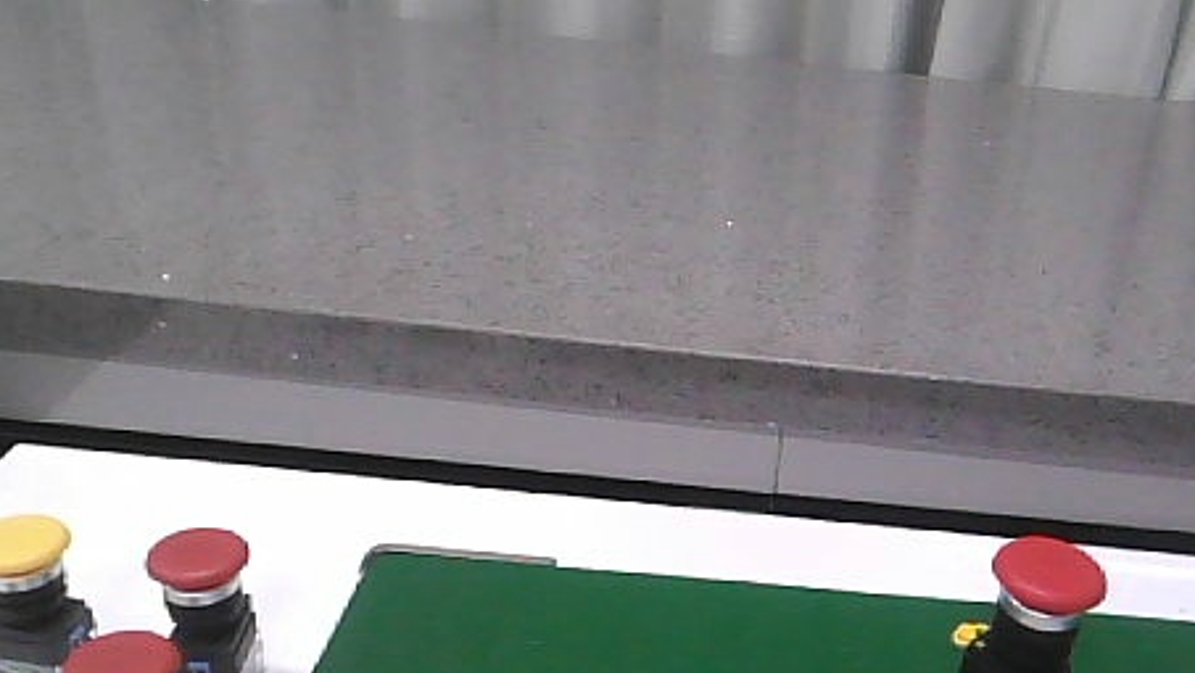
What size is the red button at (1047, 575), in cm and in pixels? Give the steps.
True size ≈ 3.5 cm
Endpoints: (998, 575), (1103, 575)
Apparent size = 1103 - 998 = 105 px
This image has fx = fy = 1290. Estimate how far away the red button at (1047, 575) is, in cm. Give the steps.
Distance from the camera = focal length * true size / apparent size = 1290 * 3.5 / 105 = 43.0 cm
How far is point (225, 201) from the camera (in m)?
0.771
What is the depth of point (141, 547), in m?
0.634
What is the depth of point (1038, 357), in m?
0.682
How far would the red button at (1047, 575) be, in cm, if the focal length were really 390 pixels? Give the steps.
Distance from the camera = focal length * true size / apparent size = 390 * 3.5 / 105 = 13.0 cm
